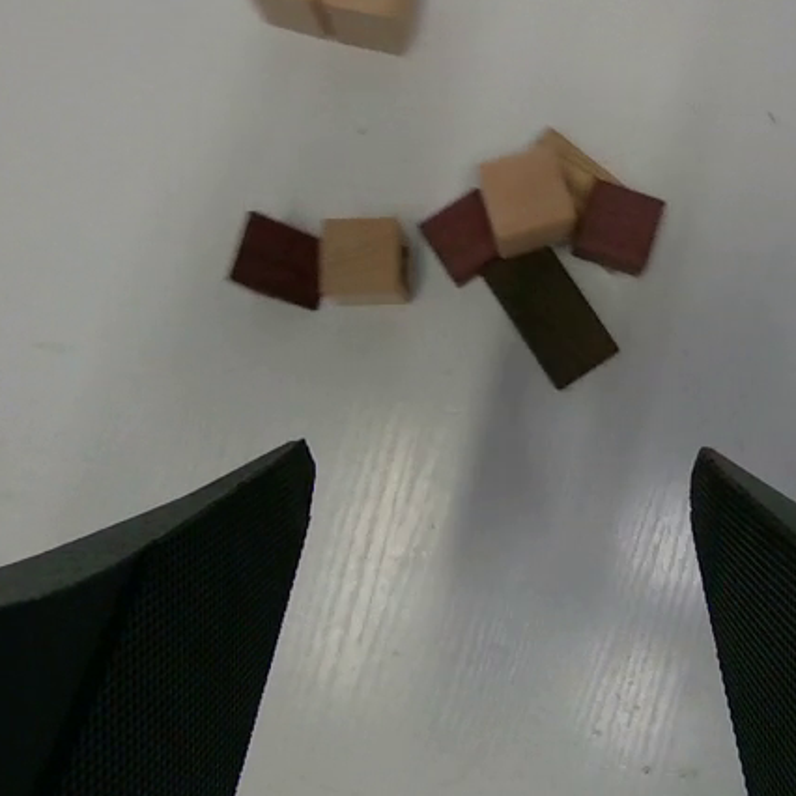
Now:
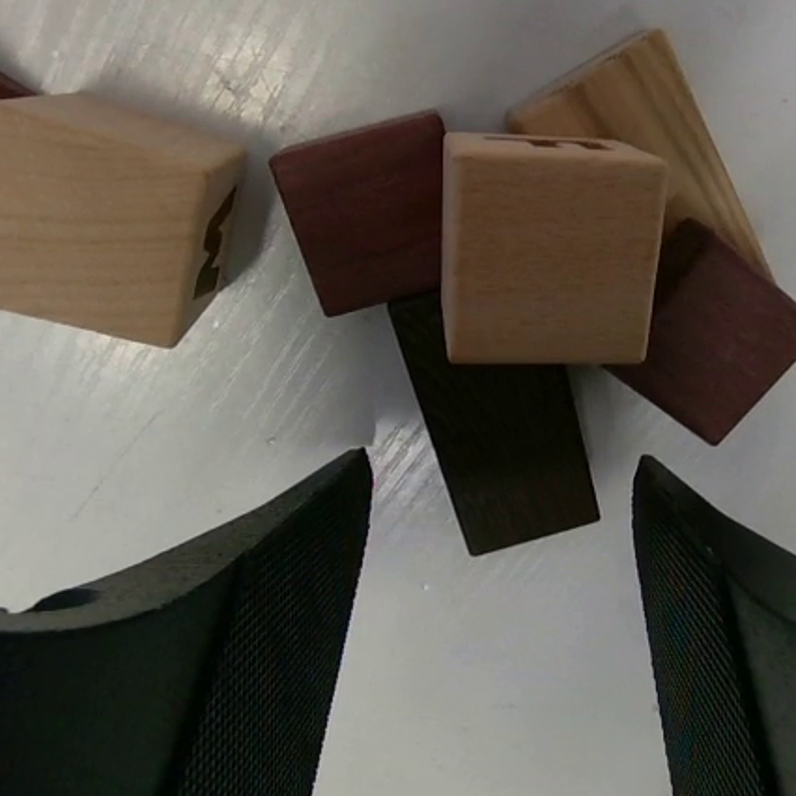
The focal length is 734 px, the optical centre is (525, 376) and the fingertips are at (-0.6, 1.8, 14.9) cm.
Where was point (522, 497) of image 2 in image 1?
[573, 347]
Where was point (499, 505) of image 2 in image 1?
[563, 355]
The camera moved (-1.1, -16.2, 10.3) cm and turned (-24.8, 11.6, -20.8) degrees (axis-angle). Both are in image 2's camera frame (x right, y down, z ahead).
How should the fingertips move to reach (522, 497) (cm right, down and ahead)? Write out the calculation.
In image 1: (573, 347)
Lens distortion: small
Without the rotation = (573, 347) rotated by (24.8, -11.6, 20.8) degrees = (493, 0)
Parallax in y = 0 - 497 = -497 px
Pixels from centre = 0 - 376 = -376 px
Depth = (focal length · move down - pixels from centre · move ahead) / parallax = (734 · (-16.2) - (-376) · 10.3) / (-497) = (-11890.8 - (-3872.8)) / (-497) = -8018 / (-497) = 16.1 cm
Right of the camera = (x - centre x) · depth / focal length = (522 - 525) · 16.1 / 734 = -0.1 cm
Down from the camera = (y - centre y) · depth / focal length = (497 - 376) · 16.1 / 734 = 2.7 cm
Offset = (right, down, depth) - fingertips = (-0.1, 2.7, 16.1) - (-0.6, 1.8, 14.9) = (0.5, 0.9, 1.2) cm
Between the fingers? maybe
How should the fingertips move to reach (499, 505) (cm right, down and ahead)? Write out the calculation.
In image 1: (563, 355)
Lens distortion: small
Without the rotation = (563, 355) rotated by (24.8, -11.6, 20.8) degrees = (479, 4)
Parallax in y = 4 - 505 = -501 px
Pixels from centre = 4 - 376 = -372 px
Depth = (focal length · move down - pixels from centre · move ahead) / parallax = (734 · (-16.2) - (-372) · 10.3) / (-501) = (-11890.8 - (-3831.6)) / (-501) = -8059.2 / (-501) = 16.1 cm
Right of the camera = (x - centre x) · depth / focal length = (499 - 525) · 16.1 / 734 = -0.6 cm
Down from the camera = (y - centre y) · depth / focal length = (505 - 376) · 16.1 / 734 = 2.8 cm
Offset = (right, down, depth) - fingertips = (-0.6, 2.8, 16.1) - (-0.6, 1.8, 14.9) = (0.0, 1.0, 1.2) cm
Between the fingers? maybe
